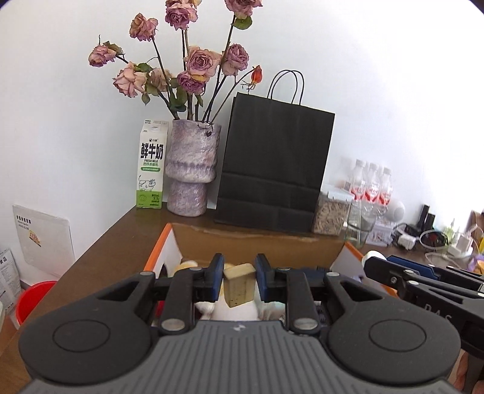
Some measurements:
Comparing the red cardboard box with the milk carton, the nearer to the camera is the red cardboard box.
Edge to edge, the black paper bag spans 250 mm.
